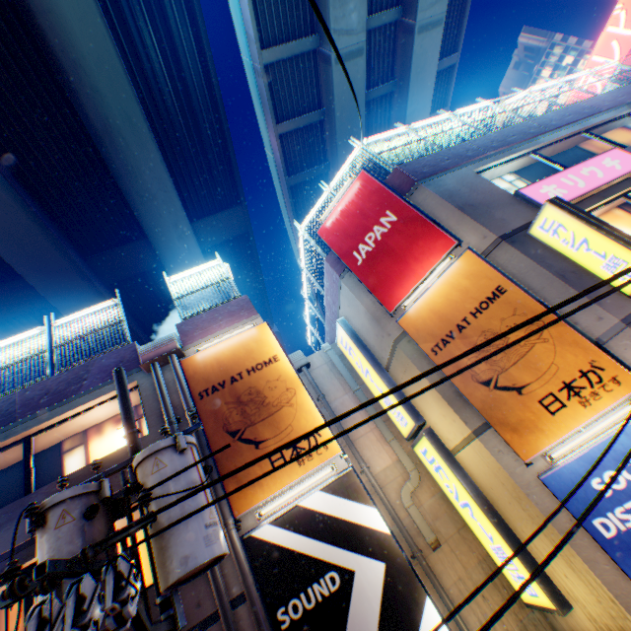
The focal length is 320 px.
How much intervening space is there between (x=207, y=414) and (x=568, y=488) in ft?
25.9

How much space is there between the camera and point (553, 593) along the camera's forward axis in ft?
23.3

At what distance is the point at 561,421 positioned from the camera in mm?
6414

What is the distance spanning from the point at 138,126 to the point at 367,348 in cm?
1528

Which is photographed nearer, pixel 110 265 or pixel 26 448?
pixel 26 448

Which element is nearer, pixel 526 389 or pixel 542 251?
pixel 526 389

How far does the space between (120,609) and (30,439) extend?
7713mm

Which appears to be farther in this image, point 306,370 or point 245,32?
point 245,32

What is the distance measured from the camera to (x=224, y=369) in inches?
340

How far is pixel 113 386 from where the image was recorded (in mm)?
8617

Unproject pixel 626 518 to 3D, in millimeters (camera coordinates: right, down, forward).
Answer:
(5577, 3632, 5656)

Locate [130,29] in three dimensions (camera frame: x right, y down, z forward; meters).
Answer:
(-8.22, -12.74, 14.03)

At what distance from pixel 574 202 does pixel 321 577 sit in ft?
35.6

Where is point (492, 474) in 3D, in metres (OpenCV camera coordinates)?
(4.25, 3.82, 7.58)

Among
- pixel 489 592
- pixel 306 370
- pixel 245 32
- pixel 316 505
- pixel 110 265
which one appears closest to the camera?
pixel 316 505

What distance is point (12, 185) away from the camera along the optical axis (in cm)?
1454

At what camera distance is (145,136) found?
620 inches

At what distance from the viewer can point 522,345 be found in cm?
702

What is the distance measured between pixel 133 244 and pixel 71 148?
5.94 meters

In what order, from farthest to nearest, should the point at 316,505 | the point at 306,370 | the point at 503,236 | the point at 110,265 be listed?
the point at 110,265
the point at 306,370
the point at 503,236
the point at 316,505

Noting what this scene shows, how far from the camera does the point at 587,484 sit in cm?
604

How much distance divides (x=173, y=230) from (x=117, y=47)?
875cm

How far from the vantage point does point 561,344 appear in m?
6.58
